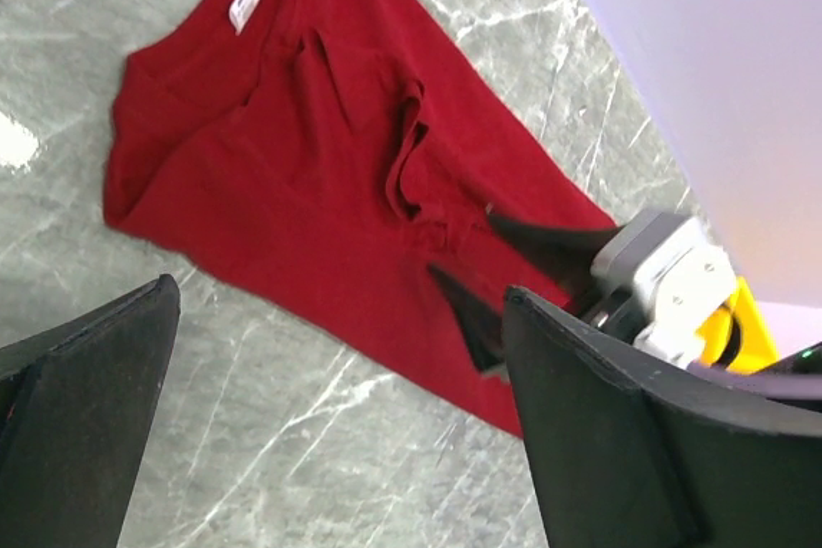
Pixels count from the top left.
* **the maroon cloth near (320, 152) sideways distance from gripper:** 0.022 metres left
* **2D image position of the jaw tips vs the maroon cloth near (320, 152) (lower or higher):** lower
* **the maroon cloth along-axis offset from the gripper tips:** 0.186 metres
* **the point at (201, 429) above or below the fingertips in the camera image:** below
